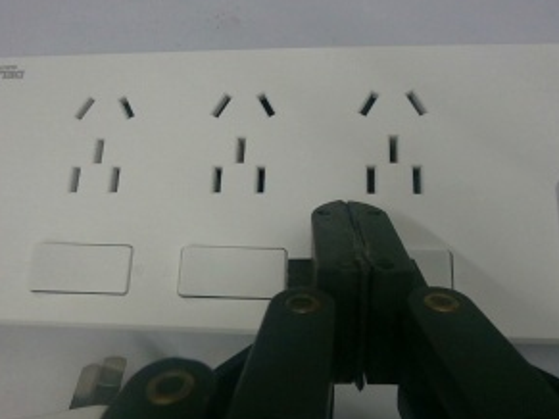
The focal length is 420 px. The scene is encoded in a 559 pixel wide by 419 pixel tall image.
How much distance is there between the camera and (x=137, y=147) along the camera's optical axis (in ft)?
0.43

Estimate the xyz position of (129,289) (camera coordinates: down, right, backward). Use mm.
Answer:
(22, -41, -119)

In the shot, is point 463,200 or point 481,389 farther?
point 463,200

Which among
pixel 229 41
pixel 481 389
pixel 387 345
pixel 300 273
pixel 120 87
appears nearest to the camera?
pixel 481 389

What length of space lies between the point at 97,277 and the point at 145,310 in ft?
0.06

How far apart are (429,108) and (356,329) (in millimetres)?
72

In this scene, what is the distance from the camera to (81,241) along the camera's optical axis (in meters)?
0.12

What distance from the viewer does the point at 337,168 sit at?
11.8cm

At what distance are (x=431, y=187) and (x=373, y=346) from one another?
5.4cm

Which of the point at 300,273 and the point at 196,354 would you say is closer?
the point at 300,273

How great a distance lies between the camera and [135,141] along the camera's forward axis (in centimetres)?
13.0

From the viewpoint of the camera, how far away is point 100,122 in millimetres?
134

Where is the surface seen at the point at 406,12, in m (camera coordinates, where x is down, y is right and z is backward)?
(-0.074, 0.048, -0.155)

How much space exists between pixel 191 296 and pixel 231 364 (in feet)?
0.16

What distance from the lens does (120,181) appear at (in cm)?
12.8

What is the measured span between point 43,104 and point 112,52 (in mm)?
43

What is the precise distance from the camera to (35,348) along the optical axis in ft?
0.48

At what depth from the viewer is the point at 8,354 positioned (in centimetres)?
14.6

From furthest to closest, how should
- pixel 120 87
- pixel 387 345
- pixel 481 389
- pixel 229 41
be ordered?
pixel 229 41 > pixel 120 87 > pixel 387 345 > pixel 481 389

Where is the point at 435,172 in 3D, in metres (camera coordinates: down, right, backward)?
(-0.010, 0.043, -0.113)

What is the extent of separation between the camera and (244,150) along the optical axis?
126mm

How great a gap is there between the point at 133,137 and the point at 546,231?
0.12 metres

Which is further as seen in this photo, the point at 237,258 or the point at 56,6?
the point at 56,6
